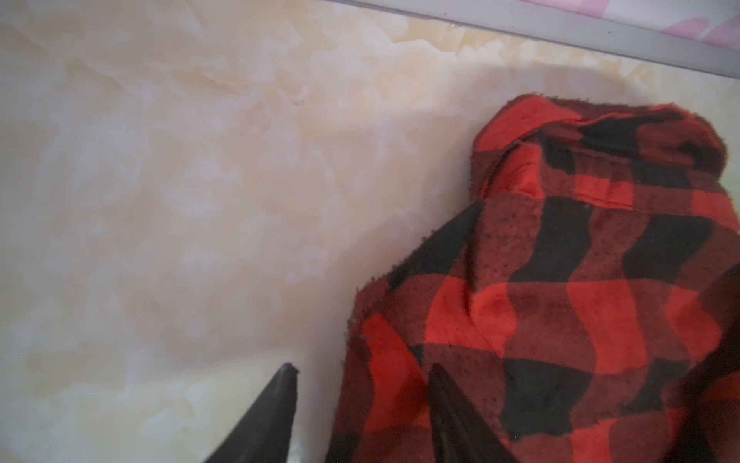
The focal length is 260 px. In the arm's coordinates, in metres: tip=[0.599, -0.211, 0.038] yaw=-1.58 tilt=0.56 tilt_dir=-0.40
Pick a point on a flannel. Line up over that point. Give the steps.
Flannel: at (569, 296)
Going straight down, the gripper lands at: (347, 354)
Offset right in the image ≈ 0.095 m
Offset up in the image ≈ 0.024 m
Image right, in the arm's axes = (cos(yaw), sin(yaw)) = (cos(-1.58), sin(-1.58)) = (-0.009, -1.000)
Image up, in the arm's axes = (-sin(yaw), cos(yaw)) = (1.000, -0.009)
Move = offset right * image right + offset up * image up = 0.095 * (-0.009, -1.000) + 0.024 * (1.000, -0.009) = (0.023, -0.095) m
Goal = tip + move = (0.599, -0.211) + (0.023, -0.095) = (0.622, -0.306) m
Distance to move = sqrt(0.023^2 + (-0.095)^2) = 0.098 m
Lined up to begin with (within 0.02 m)? 0.098 >= 0.02, so no
